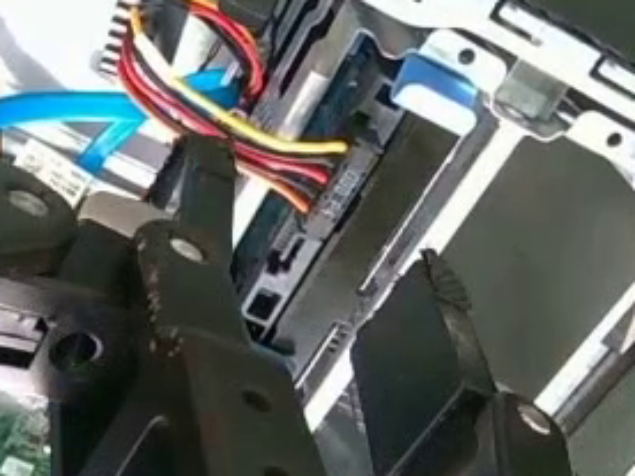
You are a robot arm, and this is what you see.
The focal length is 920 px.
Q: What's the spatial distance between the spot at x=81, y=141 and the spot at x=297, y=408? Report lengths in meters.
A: It's about 0.238 meters.
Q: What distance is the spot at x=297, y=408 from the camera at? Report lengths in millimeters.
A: Somewhere near 89 millimeters.
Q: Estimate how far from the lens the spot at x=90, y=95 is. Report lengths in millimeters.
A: Close to 226 millimeters.
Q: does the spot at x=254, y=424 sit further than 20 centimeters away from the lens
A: Nope
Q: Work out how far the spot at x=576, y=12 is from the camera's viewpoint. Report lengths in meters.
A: It's roughly 0.161 meters from the lens.
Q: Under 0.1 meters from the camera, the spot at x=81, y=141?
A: Nope
